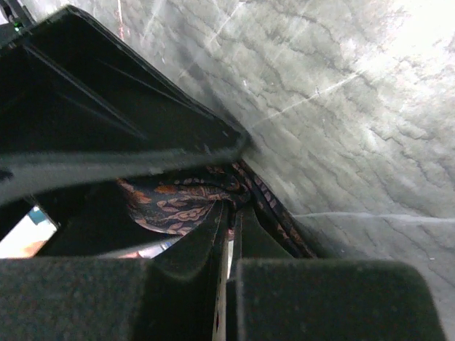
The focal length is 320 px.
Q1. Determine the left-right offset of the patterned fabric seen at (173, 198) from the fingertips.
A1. 0.028 m left

